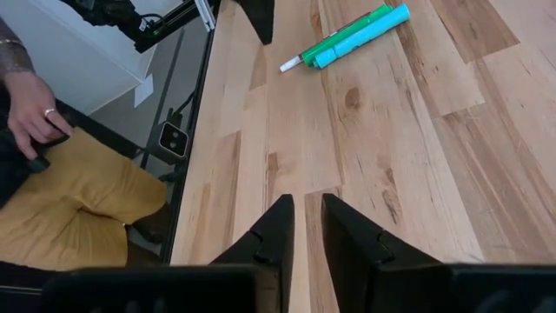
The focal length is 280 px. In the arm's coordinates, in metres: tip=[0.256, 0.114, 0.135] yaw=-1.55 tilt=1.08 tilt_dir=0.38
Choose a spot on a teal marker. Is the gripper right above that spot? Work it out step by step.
Teal marker: pixel (398, 16)
Where the gripper would land: (403, 276)
Offset right in the picture ≈ 0.063 m
Offset up in the picture ≈ 0.272 m
Picture right, in the arm's axes = (cos(yaw), sin(yaw)) = (cos(-1.55), sin(-1.55)) = (0.021, -1.000)
Picture up, in the arm's axes = (-sin(yaw), cos(yaw)) = (1.000, 0.021)
Move = offset right × picture right + offset up × picture up = 0.063 × (0.021, -1.000) + 0.272 × (1.000, 0.021) = (0.273, -0.057) m
Target = tip + move = (0.256, 0.114) + (0.273, -0.057) = (0.529, 0.057) m
Distance to move = √(0.273² + (-0.057)²) = 0.279 m
Lined up (within 0.02 m)? 0.279 ≥ 0.02, so no
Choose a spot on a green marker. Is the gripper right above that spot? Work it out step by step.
Green marker: pixel (307, 56)
Where the gripper would land: (403, 276)
Offset right in the picture ≈ -0.051 m
Offset up in the picture ≈ 0.272 m
Picture right, in the arm's axes = (cos(yaw), sin(yaw)) = (cos(-1.55), sin(-1.55)) = (0.021, -1.000)
Picture up, in the arm's axes = (-sin(yaw), cos(yaw)) = (1.000, 0.021)
Move = offset right × picture right + offset up × picture up = -0.051 × (0.021, -1.000) + 0.272 × (1.000, 0.021) = (0.271, 0.057) m
Target = tip + move = (0.256, 0.114) + (0.271, 0.057) = (0.527, 0.171) m
Distance to move = √(0.271² + 0.057²) = 0.277 m
Lined up (within 0.02 m)? 0.277 ≥ 0.02, so no
